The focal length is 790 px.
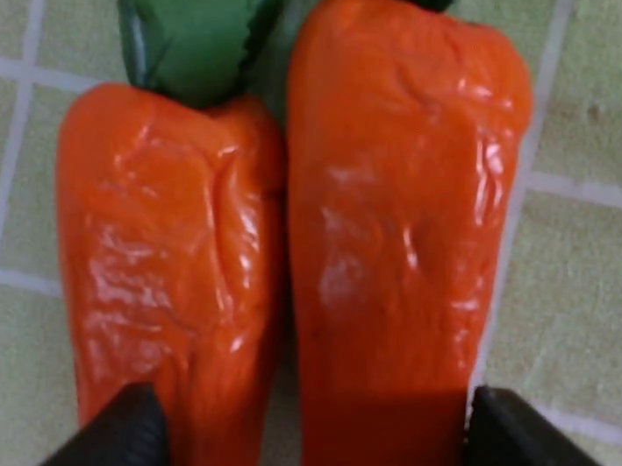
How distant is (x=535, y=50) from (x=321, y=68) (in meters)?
0.05

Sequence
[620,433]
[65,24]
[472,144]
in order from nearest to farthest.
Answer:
1. [472,144]
2. [620,433]
3. [65,24]

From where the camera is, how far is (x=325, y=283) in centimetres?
11.2

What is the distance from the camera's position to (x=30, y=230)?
15.3 cm

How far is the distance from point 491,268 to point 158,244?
0.155 feet

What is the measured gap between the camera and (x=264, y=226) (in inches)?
4.61

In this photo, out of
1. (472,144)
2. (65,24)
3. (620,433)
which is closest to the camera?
(472,144)

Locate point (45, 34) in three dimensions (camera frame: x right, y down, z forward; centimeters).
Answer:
(-5.2, -3.9, 15.5)

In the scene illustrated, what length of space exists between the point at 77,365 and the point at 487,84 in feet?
0.24

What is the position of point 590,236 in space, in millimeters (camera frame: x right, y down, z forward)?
(48, 1, 137)

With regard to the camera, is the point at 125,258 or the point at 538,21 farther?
the point at 538,21

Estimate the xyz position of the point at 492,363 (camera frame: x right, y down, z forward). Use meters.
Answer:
(0.032, 0.023, 0.139)

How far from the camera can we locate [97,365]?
115mm

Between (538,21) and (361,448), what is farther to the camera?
(538,21)

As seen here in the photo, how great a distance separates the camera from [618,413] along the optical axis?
0.442 ft

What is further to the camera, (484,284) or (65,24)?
(65,24)

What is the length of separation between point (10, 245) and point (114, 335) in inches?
1.98

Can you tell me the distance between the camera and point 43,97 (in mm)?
154

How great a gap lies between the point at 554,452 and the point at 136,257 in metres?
0.06

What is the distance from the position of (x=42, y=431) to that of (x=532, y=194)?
0.10 m

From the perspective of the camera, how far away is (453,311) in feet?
0.36

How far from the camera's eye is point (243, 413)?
0.383 ft

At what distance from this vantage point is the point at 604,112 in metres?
0.14
